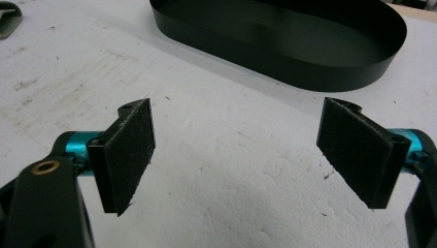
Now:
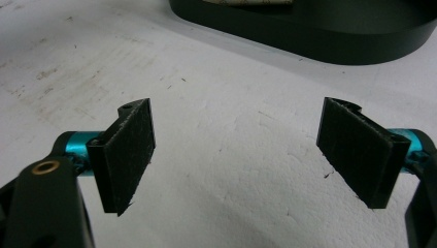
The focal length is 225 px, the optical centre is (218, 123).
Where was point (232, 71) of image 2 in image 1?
[214, 92]
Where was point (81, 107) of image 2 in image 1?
[63, 122]
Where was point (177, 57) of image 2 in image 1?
[162, 75]
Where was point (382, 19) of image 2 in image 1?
[349, 50]
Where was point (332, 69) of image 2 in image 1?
[305, 94]
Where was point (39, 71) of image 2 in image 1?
[17, 82]
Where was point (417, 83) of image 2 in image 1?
[376, 110]
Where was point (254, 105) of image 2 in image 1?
[233, 126]
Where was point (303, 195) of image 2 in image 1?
[276, 213]
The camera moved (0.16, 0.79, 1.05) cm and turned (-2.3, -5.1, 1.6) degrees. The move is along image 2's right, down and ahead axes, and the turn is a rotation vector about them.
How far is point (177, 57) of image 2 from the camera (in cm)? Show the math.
In image 1: (162, 75)
Lens distortion: small
Corrected for the turn = (162, 75) rotated by (2.3, 5.1, -1.6) degrees = (181, 68)
Shift in y = 68 - 57 = 11 px
Pixels from centre = 68 - 123 = -55 px
Depth = (focal length * move down - pixels from centre * move ahead) / shift = (225 * 0.79 - (-55) * 1.05) / 11 = (177.75 - (-57.75)) / 11 = 235.5 / 11 = 21.4 cm
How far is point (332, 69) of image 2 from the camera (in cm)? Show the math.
In image 1: (305, 94)
Lens distortion: small
Corrected for the turn = (305, 94) rotated by (2.3, 5.1, -1.6) degrees = (329, 81)
Shift in y = 81 - 69 = 12 px
Pixels from centre = 81 - 123 = -42 px
Depth = (focal length * move down - pixels from centre * move ahead) / shift = (225 * 0.79 - (-42) * 1.05) / 12 = (177.75 - (-44.1)) / 12 = 221.85 / 12 = 18.5 cm
